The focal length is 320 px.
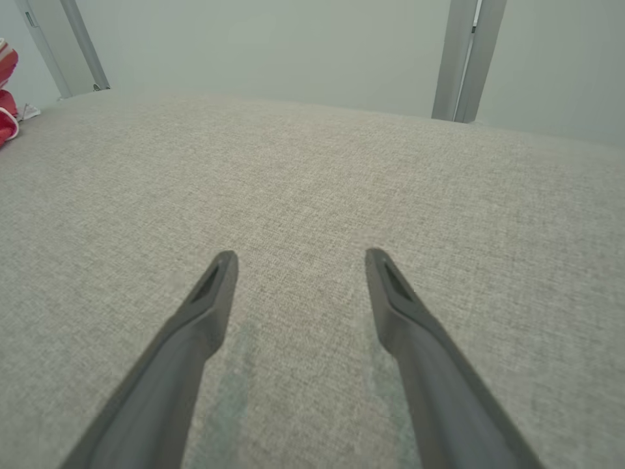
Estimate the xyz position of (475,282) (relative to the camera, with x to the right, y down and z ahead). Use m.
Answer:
(0.065, 0.019, 0.134)

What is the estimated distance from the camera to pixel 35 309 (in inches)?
5.33

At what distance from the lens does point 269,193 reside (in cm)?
19.0

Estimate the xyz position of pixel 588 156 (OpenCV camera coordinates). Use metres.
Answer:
(0.184, -0.052, 0.222)

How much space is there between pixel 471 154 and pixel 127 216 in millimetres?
222

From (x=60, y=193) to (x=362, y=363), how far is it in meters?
0.227

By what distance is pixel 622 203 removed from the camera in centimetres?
17.4

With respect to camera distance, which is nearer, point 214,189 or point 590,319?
point 590,319

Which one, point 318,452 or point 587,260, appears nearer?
point 318,452

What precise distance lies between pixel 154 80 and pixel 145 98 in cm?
58.0

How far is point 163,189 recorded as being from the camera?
7.88 inches

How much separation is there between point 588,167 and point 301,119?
0.208 m

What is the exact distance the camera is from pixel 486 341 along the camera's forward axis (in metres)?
0.114

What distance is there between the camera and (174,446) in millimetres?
61

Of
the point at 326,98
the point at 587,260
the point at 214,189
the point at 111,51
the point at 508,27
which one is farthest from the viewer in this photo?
the point at 111,51

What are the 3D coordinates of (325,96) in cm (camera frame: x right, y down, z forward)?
(2.6, -28.0, 65.2)

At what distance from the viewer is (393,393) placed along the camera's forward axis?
0.103 metres

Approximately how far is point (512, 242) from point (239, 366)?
0.128 meters

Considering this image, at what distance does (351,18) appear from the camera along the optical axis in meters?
0.545

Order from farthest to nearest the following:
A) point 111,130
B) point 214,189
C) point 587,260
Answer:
point 111,130
point 214,189
point 587,260

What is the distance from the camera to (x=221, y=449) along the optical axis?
0.304 ft

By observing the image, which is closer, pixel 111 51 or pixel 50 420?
pixel 50 420

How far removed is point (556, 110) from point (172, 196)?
578 mm
